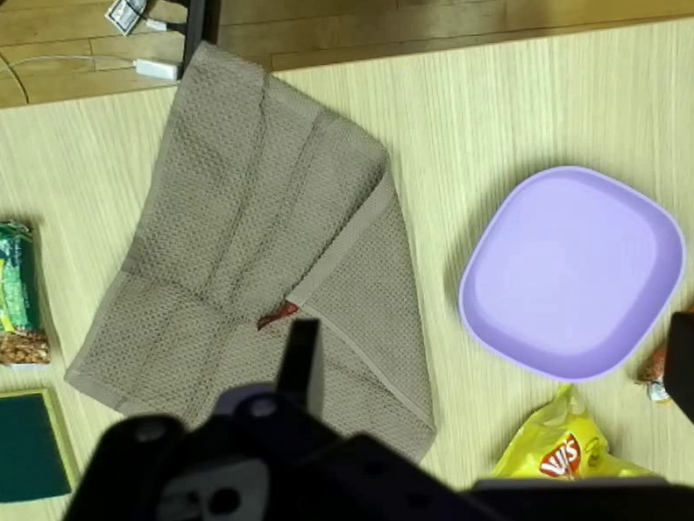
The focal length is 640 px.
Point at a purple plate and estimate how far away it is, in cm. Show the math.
Position in the image: (570, 272)
Edges: (521, 366), (623, 183)
Apparent span = √((623 − 521)² + (366 − 183)²) = 210 px
Real span ≈ 18.8 cm
Distance = focal length × real span / apparent span = 640 × 18.8 / 210 = 57.3 cm
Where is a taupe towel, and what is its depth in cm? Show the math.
Position in the image: (246, 215)
Edges: (139, 218), (423, 329)
Apparent span = √((423 − 139)² + (329 − 218)²) = 305 px
Real span ≈ 27.0 cm
Distance = focal length × real span / apparent span = 640 × 27.0 / 305 = 56.7 cm
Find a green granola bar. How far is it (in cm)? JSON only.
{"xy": [8, 286], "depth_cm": 54.5}
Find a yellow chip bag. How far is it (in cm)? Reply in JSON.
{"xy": [561, 442], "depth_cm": 59.8}
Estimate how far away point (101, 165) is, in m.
0.543
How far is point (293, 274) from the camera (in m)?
0.576
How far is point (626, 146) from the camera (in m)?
0.564
